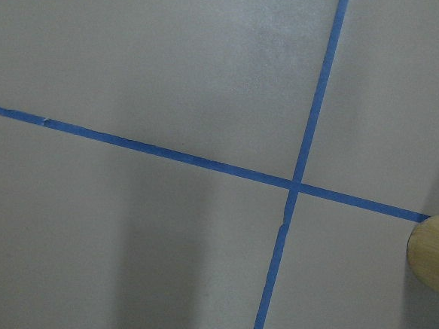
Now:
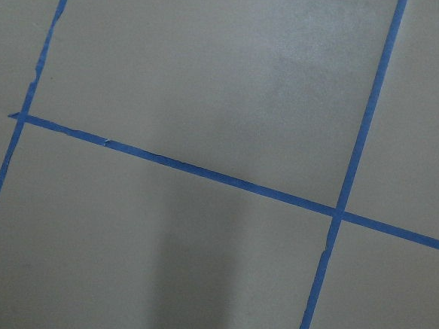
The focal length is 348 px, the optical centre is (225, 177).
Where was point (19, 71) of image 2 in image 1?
out of view
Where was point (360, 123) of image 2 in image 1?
[314, 90]
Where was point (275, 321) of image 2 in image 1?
[235, 299]
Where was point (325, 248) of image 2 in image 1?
[283, 222]
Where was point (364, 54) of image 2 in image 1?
[316, 16]
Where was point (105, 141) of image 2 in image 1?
[44, 120]
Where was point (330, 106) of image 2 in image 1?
[283, 73]
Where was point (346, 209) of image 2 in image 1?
[303, 181]
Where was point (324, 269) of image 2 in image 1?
[283, 243]
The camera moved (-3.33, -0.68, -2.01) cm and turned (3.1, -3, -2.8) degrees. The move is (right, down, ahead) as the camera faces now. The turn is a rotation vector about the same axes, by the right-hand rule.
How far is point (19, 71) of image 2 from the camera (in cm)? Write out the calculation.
Match in image 1: out of view, so can't triangulate
Estimated depth ≈ 43.5 cm
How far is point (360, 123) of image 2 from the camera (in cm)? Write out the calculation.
Match in image 1: (314, 90)
Lens distortion: small
Without the rotation = (314, 90) rotated by (-3.1, 3, 2.8) degrees = (336, 113)
Parallax in x = 336 − 360 = -24 px
Pixels from centre = 336 − 225 = 111 px
Depth = (focal length × move right − pixels from centre × move ahead) / parallax = (348 × (-3.33) − 111 × (-2.01)) / (-24) = (-1158.84 − (-223.11)) / (-24) = -935.73 / (-24) = 39.0 cm
